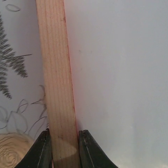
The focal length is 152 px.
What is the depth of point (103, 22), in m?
0.106
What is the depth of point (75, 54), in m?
0.108
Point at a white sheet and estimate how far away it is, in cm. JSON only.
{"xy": [140, 87], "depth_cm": 11.0}
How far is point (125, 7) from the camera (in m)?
0.106
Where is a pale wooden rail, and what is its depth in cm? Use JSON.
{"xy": [57, 80], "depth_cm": 8.3}
